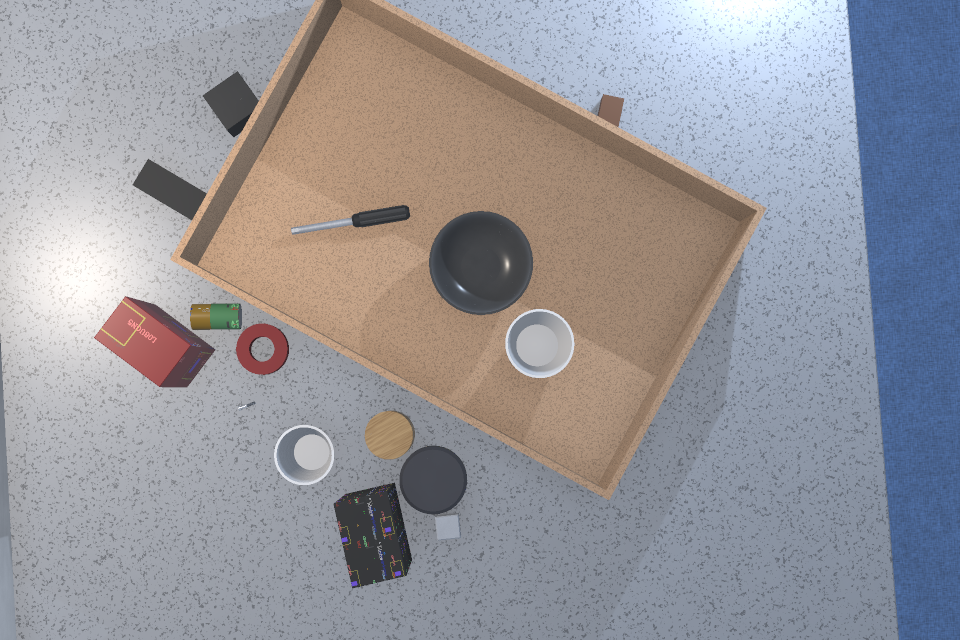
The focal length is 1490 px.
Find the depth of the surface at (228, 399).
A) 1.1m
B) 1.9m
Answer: B
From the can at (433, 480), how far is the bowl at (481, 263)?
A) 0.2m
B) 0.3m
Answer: B
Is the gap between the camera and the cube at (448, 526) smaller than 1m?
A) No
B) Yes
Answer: A
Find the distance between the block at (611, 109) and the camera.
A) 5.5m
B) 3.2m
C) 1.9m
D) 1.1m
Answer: C
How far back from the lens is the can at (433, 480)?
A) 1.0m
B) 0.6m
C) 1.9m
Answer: C
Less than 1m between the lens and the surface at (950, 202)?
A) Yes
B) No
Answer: B
